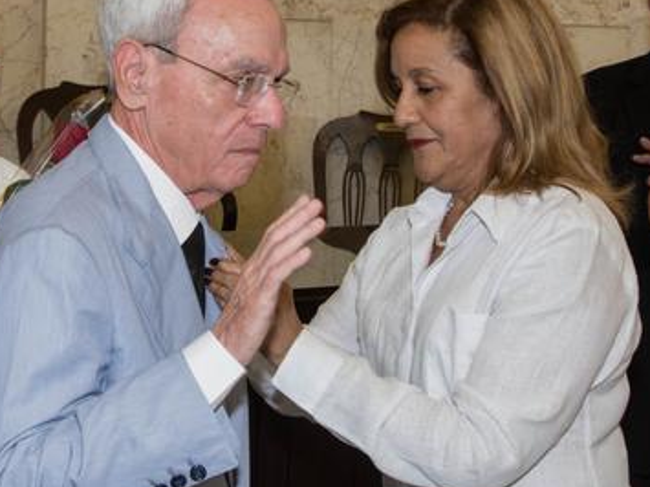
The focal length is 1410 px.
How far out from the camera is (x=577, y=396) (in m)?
2.22

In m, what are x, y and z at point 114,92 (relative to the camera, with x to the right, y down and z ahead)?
(-0.31, -0.22, 2.05)

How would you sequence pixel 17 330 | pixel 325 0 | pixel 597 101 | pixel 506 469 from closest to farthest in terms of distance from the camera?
pixel 17 330 → pixel 506 469 → pixel 597 101 → pixel 325 0

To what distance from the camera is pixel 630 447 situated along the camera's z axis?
135 inches

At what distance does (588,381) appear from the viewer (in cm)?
225

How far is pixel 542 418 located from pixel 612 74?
1.88 metres

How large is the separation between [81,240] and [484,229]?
81 cm

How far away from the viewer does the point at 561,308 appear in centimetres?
222

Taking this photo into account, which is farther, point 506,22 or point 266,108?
point 506,22

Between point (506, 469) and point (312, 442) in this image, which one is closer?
point (506, 469)

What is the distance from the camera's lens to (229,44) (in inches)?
76.7

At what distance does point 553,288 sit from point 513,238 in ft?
0.39

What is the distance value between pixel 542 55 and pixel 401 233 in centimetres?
43

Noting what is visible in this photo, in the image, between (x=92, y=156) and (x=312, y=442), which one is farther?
(x=312, y=442)

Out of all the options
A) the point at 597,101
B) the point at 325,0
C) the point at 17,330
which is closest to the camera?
the point at 17,330

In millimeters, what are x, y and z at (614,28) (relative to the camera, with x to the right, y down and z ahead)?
(1328, -988, 6498)

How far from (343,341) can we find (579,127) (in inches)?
23.6

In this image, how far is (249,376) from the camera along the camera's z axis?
2.55m

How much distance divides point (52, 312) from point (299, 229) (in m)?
0.33

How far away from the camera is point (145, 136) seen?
2012mm

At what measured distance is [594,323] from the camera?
2242 millimetres

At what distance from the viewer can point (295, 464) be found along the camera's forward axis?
390cm

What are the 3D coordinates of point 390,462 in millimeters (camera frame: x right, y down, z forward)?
(102, 338, 2196)
